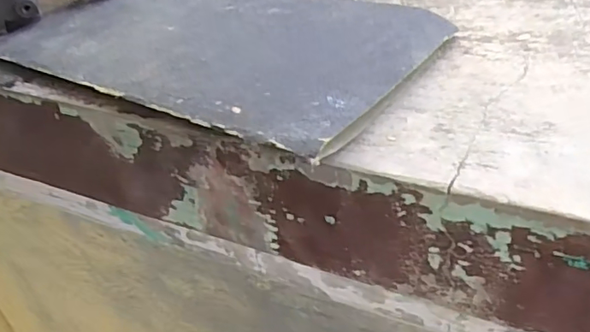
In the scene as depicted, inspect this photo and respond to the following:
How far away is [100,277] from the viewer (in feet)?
1.600

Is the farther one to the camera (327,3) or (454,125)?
(327,3)

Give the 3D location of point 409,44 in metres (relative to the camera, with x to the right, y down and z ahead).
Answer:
(0.055, -0.059, 0.268)

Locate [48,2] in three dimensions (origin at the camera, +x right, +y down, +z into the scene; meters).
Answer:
(-0.184, -0.122, 0.419)

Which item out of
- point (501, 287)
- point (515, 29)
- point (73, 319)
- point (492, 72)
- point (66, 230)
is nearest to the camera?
point (501, 287)

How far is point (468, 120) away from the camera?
228 millimetres

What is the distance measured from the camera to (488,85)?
0.249 m

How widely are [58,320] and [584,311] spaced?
0.524 meters

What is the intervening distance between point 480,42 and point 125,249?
301 mm

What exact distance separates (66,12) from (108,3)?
2.6 centimetres

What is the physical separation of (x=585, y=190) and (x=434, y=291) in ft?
0.242

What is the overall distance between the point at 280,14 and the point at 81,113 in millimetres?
118

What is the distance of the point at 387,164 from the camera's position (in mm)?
210

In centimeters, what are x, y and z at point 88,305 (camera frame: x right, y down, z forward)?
(-19.5, 13.2, 53.3)

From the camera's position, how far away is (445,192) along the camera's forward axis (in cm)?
19.8

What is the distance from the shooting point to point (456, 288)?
22.3 centimetres

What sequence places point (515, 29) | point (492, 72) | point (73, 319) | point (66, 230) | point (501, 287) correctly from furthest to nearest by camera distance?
1. point (73, 319)
2. point (66, 230)
3. point (515, 29)
4. point (492, 72)
5. point (501, 287)

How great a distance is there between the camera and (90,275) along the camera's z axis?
494 mm

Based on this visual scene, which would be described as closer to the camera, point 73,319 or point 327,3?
point 327,3

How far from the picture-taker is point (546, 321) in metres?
0.211

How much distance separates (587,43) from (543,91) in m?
0.055

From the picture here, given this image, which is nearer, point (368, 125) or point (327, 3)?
point (368, 125)

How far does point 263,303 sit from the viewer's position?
381 mm
